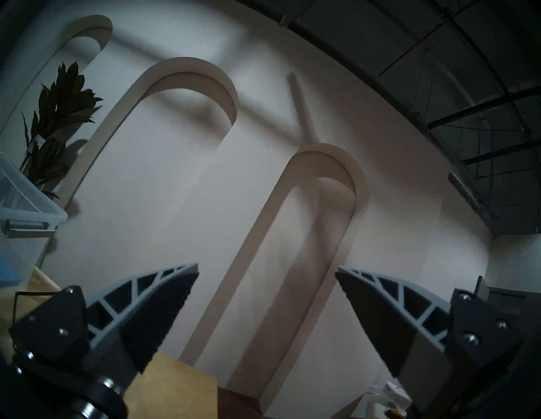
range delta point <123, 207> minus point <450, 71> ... -1.14 metres
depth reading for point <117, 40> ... 1.30 metres
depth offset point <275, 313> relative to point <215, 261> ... 0.25 metres
